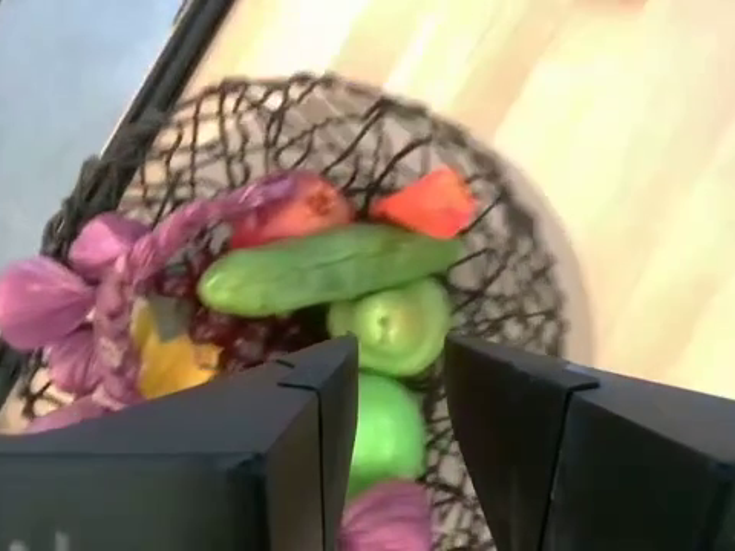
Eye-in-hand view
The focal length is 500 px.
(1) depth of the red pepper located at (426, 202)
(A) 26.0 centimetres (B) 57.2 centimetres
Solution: (A) 26.0 centimetres
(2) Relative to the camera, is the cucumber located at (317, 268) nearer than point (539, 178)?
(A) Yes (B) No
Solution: (A) Yes
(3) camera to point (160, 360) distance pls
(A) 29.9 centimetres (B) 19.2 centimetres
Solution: (A) 29.9 centimetres
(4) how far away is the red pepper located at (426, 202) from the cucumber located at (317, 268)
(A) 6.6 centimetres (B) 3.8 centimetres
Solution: (A) 6.6 centimetres
